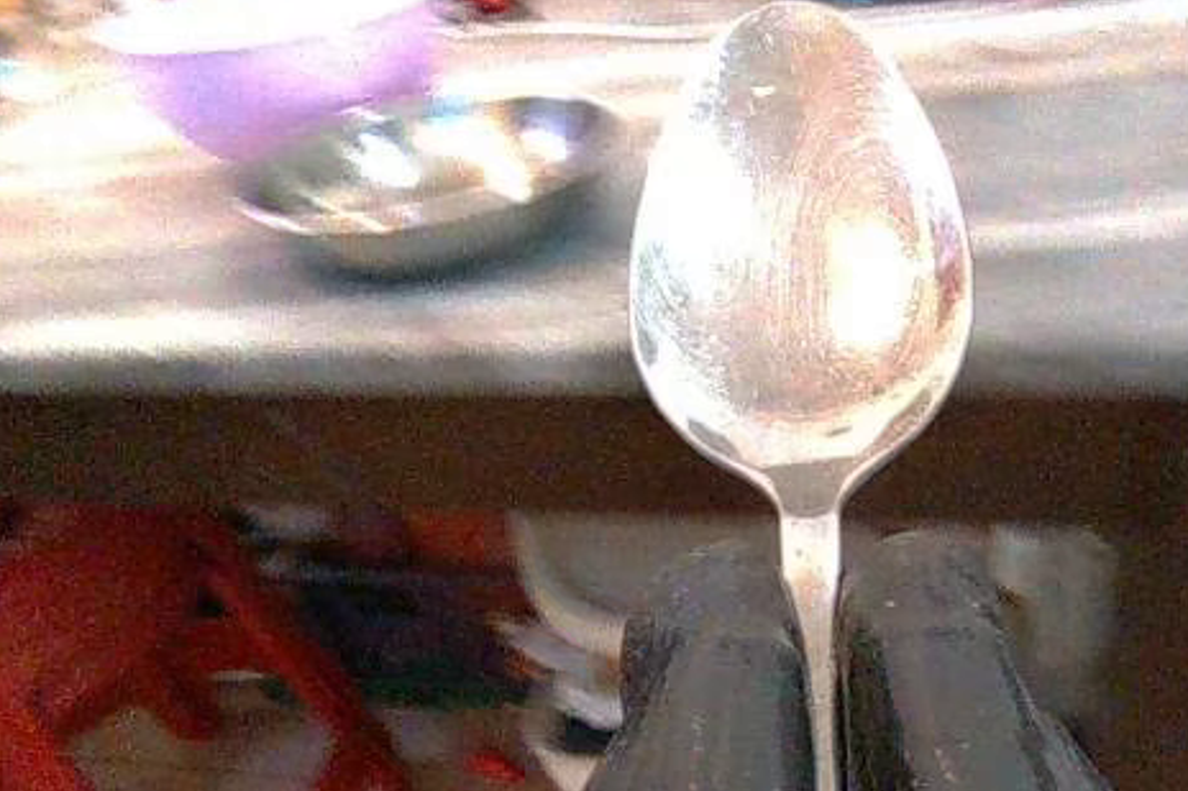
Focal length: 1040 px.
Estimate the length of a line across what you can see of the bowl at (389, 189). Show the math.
True size ≈ 13.2 cm
Edges: (245, 209), (607, 161)
Size in pixels = √((607 - 245)² + (209 - 161)²) = 365 px
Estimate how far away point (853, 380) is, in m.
0.115
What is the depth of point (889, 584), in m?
0.089
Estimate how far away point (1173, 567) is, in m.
0.339
